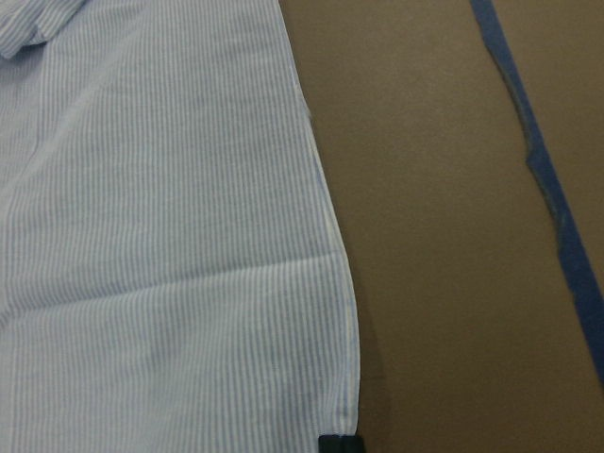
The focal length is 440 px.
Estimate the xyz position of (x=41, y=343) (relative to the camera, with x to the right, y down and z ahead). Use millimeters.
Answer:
(-120, 54, 200)

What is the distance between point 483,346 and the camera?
0.16 meters

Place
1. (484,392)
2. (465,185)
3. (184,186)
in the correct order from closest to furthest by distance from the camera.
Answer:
(484,392)
(465,185)
(184,186)

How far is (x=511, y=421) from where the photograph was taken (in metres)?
0.15

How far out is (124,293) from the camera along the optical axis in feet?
0.66

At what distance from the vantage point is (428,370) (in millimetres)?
164

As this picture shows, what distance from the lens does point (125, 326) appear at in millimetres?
193

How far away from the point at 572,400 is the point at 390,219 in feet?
0.30

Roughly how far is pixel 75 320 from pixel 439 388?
0.16 meters

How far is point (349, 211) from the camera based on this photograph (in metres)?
0.19

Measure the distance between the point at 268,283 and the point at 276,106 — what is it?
3.61 inches

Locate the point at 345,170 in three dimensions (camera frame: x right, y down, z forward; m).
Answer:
(0.020, -0.025, 0.201)

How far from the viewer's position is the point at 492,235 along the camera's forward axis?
6.97 inches

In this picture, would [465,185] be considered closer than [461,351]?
No

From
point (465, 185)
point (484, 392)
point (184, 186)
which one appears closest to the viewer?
point (484, 392)

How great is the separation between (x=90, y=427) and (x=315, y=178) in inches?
5.66

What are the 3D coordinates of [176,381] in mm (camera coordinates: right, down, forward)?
(-52, 65, 180)

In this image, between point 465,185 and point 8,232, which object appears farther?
point 8,232

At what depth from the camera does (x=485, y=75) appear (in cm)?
20.4

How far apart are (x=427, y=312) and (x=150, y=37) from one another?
0.22 metres

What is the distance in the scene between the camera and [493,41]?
0.688ft

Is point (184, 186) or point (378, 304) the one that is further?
point (184, 186)

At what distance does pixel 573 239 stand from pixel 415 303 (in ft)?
0.22
